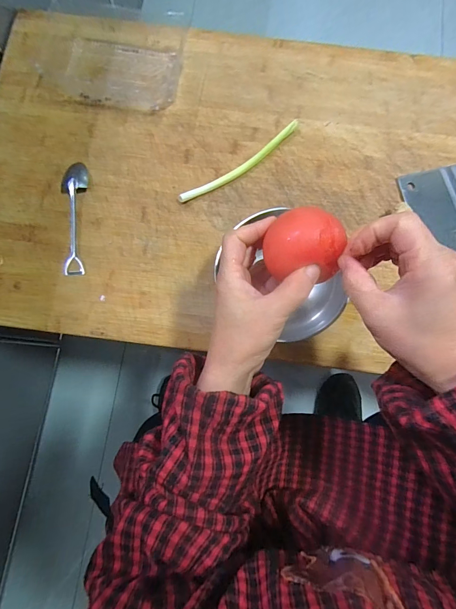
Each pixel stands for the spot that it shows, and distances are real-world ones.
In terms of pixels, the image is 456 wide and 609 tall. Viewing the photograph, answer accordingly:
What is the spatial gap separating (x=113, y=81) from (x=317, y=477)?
0.593 m

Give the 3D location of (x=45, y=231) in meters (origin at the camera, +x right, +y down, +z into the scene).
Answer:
(-0.231, -0.093, 0.411)

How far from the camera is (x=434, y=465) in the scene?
0.251 m

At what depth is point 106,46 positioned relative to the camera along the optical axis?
463mm

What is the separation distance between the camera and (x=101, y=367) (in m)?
0.809

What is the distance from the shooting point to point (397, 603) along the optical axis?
206mm

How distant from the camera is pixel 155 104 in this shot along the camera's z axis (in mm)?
445

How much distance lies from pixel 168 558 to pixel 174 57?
0.581 metres

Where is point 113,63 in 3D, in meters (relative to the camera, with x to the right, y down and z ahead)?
(-0.162, -0.341, 0.459)

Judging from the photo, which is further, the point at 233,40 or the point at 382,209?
the point at 233,40

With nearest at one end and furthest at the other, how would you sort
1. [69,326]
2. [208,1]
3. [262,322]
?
[262,322], [69,326], [208,1]

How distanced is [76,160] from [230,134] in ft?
0.689

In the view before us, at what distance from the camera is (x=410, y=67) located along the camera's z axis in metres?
0.465

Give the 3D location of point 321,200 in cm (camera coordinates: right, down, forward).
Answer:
(12.3, -13.6, 42.4)

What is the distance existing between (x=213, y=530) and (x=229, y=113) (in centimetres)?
47.9

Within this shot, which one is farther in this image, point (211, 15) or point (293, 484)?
point (211, 15)

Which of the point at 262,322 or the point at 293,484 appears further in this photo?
the point at 293,484

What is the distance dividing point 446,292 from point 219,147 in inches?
13.65

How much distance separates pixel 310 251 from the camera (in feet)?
0.797

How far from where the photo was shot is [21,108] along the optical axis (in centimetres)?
44.5

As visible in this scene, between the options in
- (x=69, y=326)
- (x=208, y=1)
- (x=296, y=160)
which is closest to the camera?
(x=69, y=326)

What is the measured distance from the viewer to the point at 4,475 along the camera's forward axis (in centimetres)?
62.5

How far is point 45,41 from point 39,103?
0.336 feet
